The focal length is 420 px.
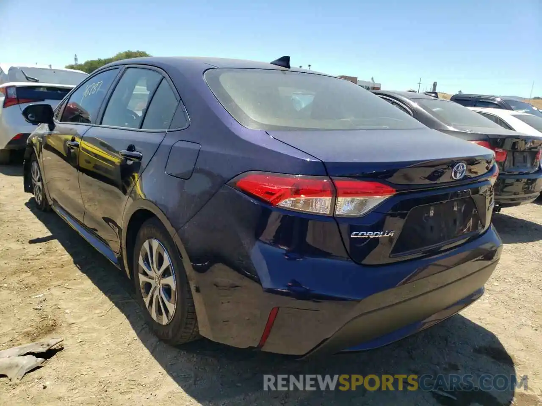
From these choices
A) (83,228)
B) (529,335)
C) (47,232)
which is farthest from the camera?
(47,232)

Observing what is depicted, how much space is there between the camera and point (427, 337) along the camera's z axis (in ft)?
8.80

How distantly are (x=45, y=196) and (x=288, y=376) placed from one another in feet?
11.1

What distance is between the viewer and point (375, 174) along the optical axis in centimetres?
171

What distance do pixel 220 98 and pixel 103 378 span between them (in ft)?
5.13

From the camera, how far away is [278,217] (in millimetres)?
1693

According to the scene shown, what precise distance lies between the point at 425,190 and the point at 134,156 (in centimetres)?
160

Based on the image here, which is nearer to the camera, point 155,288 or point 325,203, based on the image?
point 325,203

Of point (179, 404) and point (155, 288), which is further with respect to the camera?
point (155, 288)

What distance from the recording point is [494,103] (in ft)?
36.2

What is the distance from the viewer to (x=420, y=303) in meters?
1.92

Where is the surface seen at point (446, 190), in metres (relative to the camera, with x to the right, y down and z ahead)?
(0.81, -0.06, 1.94)

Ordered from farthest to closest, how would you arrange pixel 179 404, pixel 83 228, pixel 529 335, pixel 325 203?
pixel 83 228
pixel 529 335
pixel 179 404
pixel 325 203

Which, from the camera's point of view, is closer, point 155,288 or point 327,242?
point 327,242

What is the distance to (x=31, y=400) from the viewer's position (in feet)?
6.58

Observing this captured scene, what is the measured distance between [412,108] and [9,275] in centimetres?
472

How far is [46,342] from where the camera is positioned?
7.94 ft

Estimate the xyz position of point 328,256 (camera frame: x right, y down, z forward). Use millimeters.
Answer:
(229, 215, 1688)

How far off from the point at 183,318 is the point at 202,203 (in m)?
0.63

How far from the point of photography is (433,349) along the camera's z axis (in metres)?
2.57

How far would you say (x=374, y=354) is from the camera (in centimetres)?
249

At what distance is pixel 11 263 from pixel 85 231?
738 mm

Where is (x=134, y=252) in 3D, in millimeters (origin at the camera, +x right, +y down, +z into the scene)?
(-816, 296, 2537)
